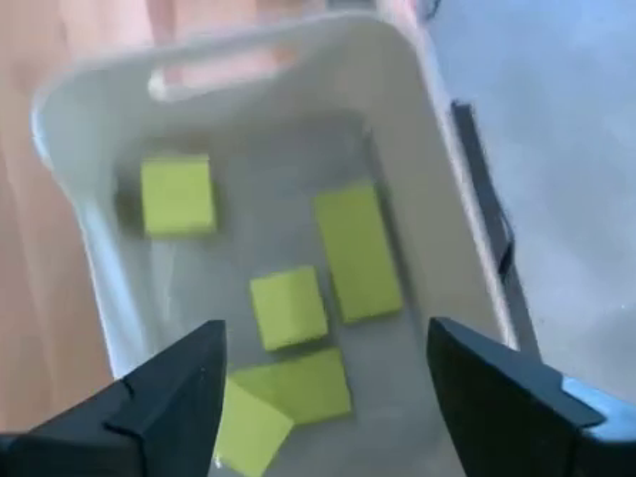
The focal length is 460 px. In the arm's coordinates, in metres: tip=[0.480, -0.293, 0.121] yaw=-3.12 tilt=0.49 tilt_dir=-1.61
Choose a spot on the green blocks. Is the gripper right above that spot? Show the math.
Green blocks: pixel (287, 309)
Going straight down, the gripper lands at: (305, 328)
Error right in the picture: about -0.009 m
Error up in the picture: about 0.008 m
Picture right, in the arm's axes = (cos(yaw), sin(yaw)) = (cos(-3.12), sin(-3.12)) = (-1.000, -0.022)
Picture up, in the arm's axes = (-sin(yaw), cos(yaw)) = (0.022, -1.000)
Move = error right * picture right + error up * picture up = -0.009 * (-1.000, -0.022) + 0.008 * (0.022, -1.000) = (0.009, -0.008) m
Target = tip + move = (0.480, -0.293) + (0.009, -0.008) = (0.489, -0.301) m
Distance to move = sqrt(0.009^2 + (-0.008)^2) = 0.012 m
Lined up (within 0.02 m)? 0.012 < 0.02, so yes
